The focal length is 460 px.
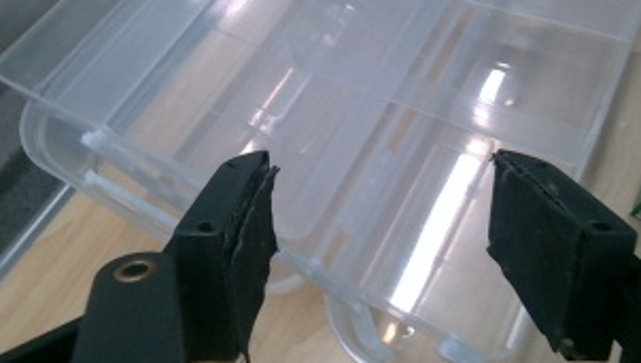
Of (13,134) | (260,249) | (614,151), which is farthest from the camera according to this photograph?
(13,134)

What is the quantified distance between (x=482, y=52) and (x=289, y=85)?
6.78 inches

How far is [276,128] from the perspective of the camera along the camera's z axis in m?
0.39

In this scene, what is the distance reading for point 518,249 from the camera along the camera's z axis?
0.297 ft

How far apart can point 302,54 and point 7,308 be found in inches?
12.54

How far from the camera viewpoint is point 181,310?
63mm

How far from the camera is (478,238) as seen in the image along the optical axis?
1.054ft

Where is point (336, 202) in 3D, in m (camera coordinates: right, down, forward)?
(0.013, 0.016, 0.355)

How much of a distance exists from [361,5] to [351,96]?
10.9cm

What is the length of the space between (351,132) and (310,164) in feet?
0.14

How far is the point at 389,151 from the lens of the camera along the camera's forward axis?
365 mm

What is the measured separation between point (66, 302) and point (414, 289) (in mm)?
263

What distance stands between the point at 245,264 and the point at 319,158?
294 mm

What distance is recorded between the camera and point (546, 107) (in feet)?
1.17

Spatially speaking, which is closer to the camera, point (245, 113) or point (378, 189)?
point (378, 189)

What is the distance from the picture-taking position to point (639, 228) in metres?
0.30

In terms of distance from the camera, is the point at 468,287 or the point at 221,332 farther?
the point at 468,287

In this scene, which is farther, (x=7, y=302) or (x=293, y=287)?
(x=7, y=302)

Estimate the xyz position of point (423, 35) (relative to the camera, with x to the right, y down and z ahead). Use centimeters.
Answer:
(9.4, -13.3, 40.9)

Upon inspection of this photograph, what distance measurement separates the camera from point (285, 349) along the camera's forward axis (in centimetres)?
31.5

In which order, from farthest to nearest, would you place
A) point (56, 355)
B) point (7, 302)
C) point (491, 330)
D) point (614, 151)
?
point (7, 302), point (614, 151), point (491, 330), point (56, 355)

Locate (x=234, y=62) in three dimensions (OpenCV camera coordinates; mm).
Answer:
(-81, -113, 433)

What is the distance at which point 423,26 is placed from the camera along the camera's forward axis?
41.3 cm
